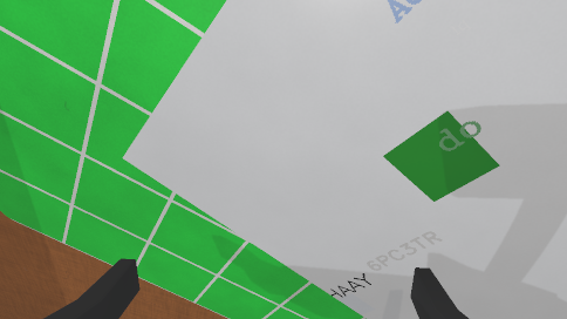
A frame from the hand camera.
### Compute the distance between the fingertips and the sheet of paper at pixel (462, 119). Round it.
9 centimetres

### The gripper must shift which way to line up with pixel (75, 223), left or right?
left

### Where is pixel (161, 161) vertically relative to where my hand is pointing, in the wrist camera image? Round it.
up by 4 centimetres

### How far into the scene is pixel (75, 223), counting from the camera? Round it.
19 centimetres

### Is pixel (161, 161) beyond where the jaws end up after a 4.6 centimetres advance along their pointing direction? Yes or no?
no

